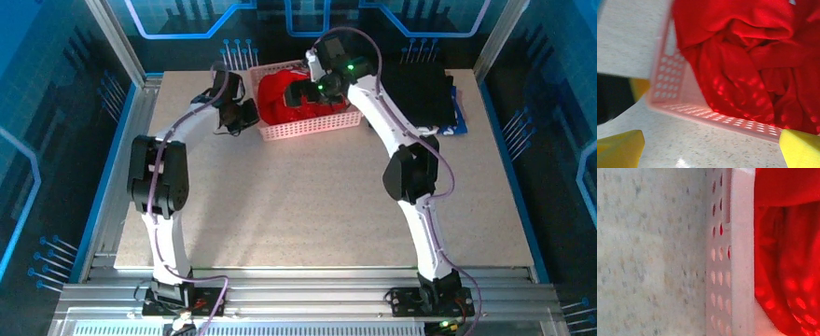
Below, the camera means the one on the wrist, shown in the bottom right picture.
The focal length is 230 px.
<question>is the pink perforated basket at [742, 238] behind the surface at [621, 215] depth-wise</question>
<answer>no</answer>
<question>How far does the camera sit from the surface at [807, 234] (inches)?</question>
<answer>6 inches or so.</answer>
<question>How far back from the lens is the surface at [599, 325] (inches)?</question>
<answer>Close to 6 inches.</answer>
